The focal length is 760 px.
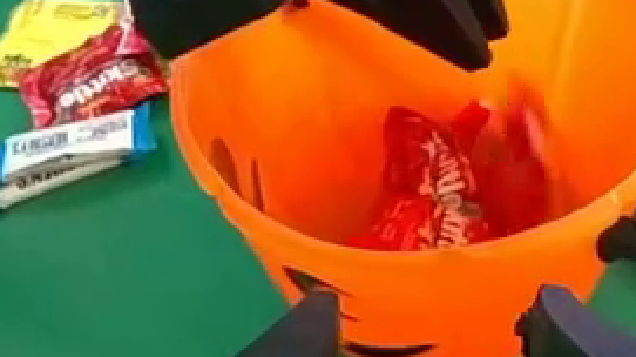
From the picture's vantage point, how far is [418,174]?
0.366m

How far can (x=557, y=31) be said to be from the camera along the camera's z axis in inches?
12.70

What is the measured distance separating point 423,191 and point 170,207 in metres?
0.138

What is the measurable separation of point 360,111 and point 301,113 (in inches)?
1.43

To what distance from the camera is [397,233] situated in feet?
1.039

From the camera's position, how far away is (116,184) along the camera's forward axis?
426mm

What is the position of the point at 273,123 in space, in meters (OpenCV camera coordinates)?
(-0.019, -0.024, 0.337)

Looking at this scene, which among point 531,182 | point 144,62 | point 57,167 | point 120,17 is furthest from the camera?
point 120,17

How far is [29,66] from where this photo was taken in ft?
1.599

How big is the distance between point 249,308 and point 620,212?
0.657 feet

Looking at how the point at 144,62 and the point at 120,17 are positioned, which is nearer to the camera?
the point at 144,62

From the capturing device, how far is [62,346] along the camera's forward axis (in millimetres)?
369

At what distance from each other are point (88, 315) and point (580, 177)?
0.805ft

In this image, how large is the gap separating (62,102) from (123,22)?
0.242 ft

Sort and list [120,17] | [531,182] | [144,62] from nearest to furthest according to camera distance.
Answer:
1. [531,182]
2. [144,62]
3. [120,17]

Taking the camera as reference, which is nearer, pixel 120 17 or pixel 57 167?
pixel 57 167

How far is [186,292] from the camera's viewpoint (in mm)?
377

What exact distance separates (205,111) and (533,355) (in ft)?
0.670

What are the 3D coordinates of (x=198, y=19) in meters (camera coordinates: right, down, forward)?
(-0.029, -0.039, 0.192)

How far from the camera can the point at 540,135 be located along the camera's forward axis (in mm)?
364

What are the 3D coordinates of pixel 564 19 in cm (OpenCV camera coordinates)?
(10.5, -6.7, 31.6)

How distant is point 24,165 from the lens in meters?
0.418

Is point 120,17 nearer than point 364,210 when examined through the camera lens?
No
